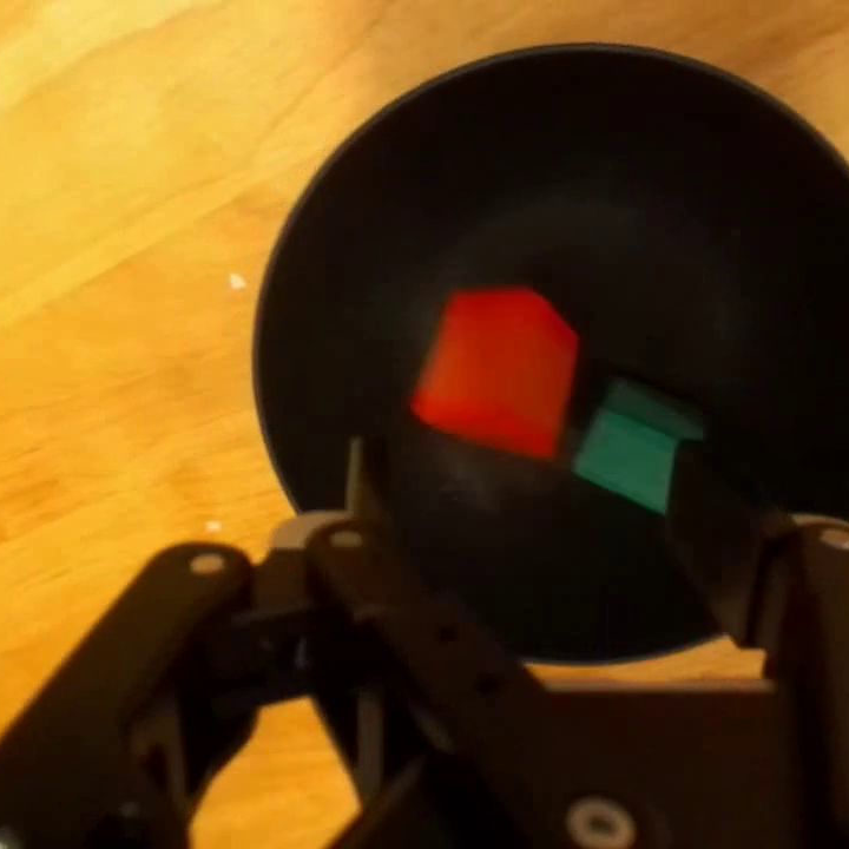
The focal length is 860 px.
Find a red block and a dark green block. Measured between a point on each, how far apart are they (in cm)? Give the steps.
Red block: at (501, 373), depth ≈ 24.4 cm
Dark green block: at (631, 459), depth ≈ 25.7 cm
Offset in the image plane ≈ 4.7 cm
Depth offset = 25.7 - 24.4 = 1.3 cm
Total distance = √(offset in the image plane² + depth offset²) = √(4.7² + 1.3²) = 4.9 cm
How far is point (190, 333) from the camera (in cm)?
31.3
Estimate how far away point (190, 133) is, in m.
0.288
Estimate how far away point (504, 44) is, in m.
0.261
